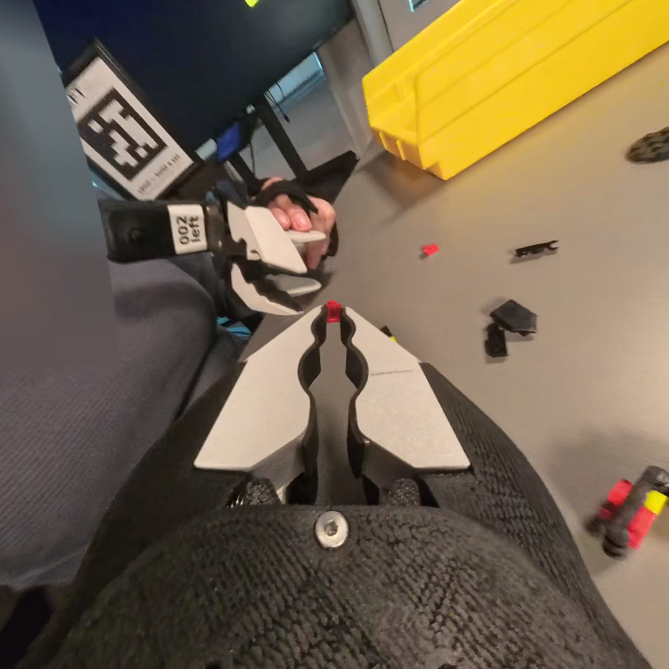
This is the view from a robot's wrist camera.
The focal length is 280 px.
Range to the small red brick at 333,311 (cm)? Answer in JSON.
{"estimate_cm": 14.5}
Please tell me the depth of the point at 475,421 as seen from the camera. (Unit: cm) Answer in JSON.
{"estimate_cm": 7.5}
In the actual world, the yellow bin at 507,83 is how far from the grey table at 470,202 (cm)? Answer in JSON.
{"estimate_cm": 10.6}
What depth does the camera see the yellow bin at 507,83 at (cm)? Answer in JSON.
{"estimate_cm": 24.9}
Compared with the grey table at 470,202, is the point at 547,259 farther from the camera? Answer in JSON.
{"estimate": false}
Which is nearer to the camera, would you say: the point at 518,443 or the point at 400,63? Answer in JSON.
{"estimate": "point at 518,443"}
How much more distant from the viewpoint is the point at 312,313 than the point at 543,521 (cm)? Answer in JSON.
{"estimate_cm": 6.8}
